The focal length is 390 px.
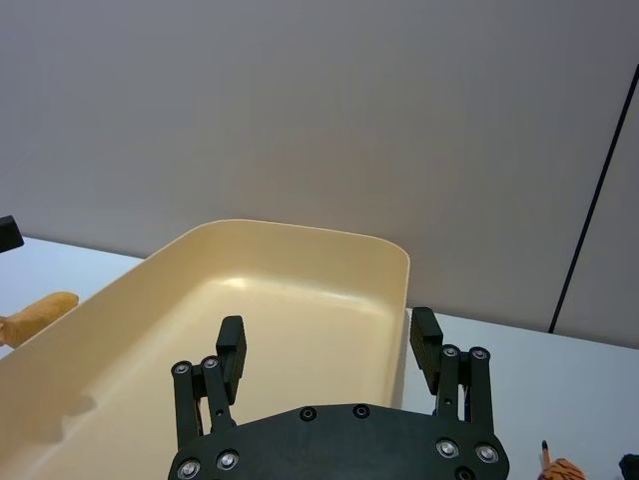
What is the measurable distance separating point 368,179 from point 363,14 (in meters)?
0.148

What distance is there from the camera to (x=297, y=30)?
13.93 inches

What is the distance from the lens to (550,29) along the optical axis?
0.302m

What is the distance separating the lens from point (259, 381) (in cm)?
35.6

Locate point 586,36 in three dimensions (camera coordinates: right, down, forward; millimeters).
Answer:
(204, -155, 297)

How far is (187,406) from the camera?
0.138m

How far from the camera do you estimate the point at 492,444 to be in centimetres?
10.5

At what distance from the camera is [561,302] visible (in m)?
0.400

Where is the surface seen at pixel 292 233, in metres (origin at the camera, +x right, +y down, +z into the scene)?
(-0.030, -0.008, 0.453)

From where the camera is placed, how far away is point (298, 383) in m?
0.354

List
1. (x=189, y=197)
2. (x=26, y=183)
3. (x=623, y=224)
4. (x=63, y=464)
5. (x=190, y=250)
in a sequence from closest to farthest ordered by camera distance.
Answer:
(x=63, y=464)
(x=623, y=224)
(x=190, y=250)
(x=189, y=197)
(x=26, y=183)

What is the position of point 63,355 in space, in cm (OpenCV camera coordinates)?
(-19.9, 9.0, 30.5)

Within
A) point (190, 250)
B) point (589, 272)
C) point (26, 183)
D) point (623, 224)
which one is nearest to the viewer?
point (623, 224)

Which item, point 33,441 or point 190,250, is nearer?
point 33,441

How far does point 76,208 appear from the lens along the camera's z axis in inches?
21.64

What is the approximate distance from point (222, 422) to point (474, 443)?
0.076 metres

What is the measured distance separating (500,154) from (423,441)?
310 mm

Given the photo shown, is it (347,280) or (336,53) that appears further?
(347,280)

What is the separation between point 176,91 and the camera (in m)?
0.418

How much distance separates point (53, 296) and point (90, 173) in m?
0.202

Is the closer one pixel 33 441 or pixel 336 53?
pixel 33 441

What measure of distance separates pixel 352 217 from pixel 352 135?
0.089m
